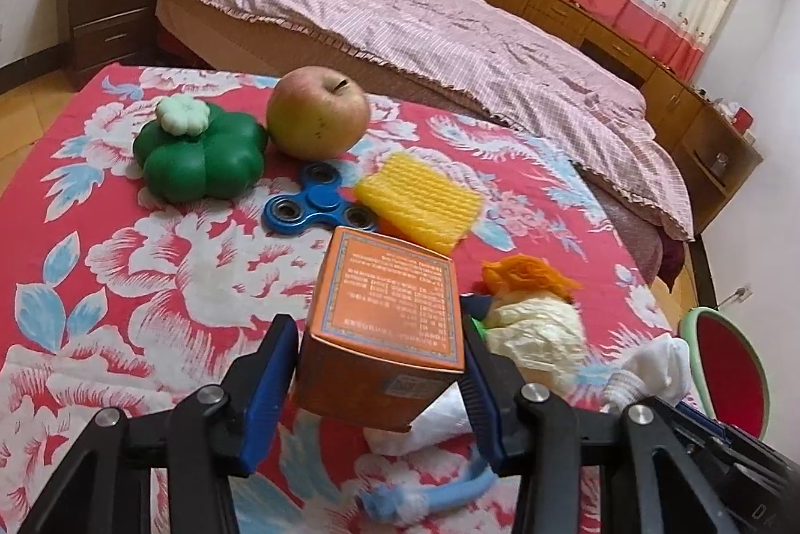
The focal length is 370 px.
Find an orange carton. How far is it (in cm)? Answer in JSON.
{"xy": [380, 352], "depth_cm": 9.2}
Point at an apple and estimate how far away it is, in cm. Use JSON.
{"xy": [316, 113], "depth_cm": 22.6}
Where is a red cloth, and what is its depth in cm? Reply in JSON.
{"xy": [93, 296], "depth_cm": 14.8}
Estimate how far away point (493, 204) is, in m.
0.304
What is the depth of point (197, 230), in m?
0.198
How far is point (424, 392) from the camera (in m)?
0.102
